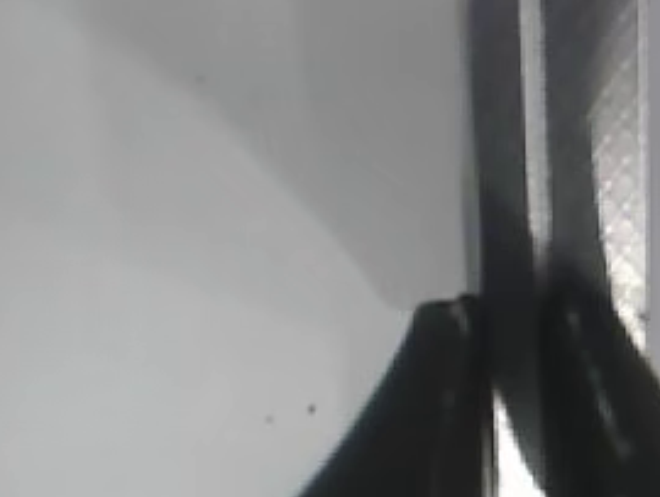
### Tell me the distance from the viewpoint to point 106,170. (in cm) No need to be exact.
12 cm

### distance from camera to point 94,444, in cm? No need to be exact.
14 cm

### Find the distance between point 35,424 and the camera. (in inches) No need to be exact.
5 in

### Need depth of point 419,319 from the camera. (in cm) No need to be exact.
11 cm

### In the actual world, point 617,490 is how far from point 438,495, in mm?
12 mm

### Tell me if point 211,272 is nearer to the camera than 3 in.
No

